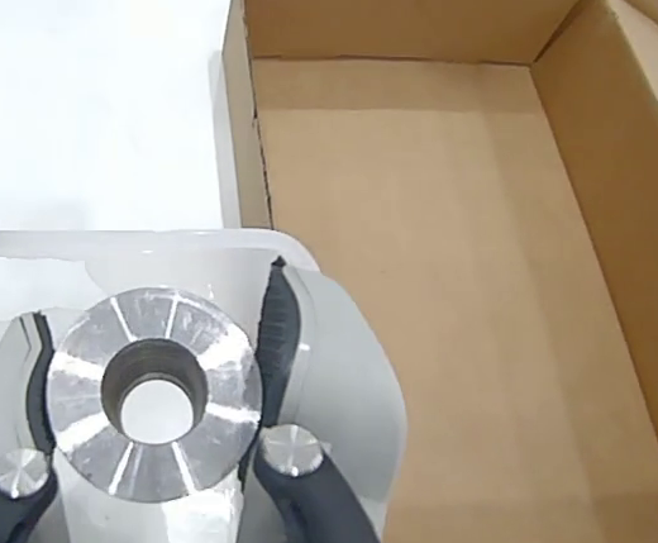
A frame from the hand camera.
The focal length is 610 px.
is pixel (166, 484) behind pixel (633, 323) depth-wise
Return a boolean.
false
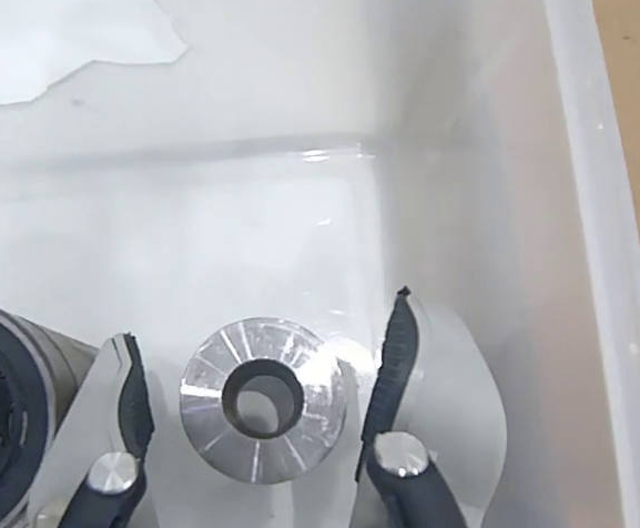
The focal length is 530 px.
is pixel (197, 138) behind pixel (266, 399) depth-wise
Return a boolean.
true
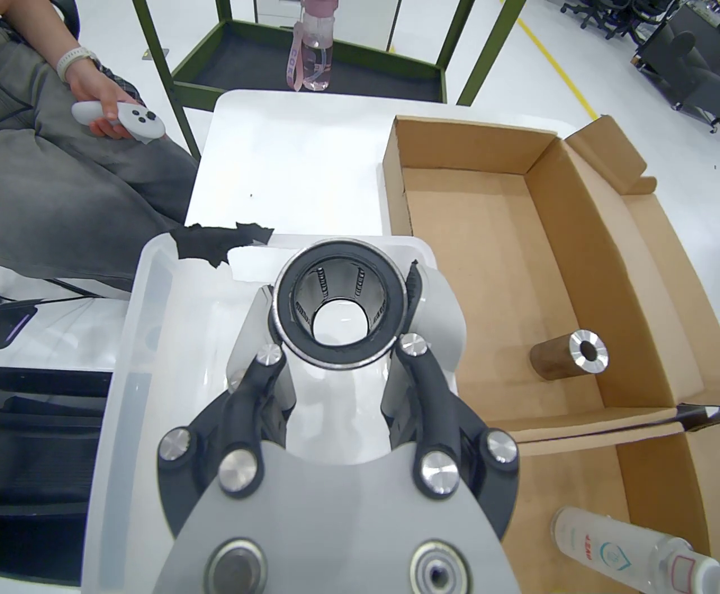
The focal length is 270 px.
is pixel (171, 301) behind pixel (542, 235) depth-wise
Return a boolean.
false
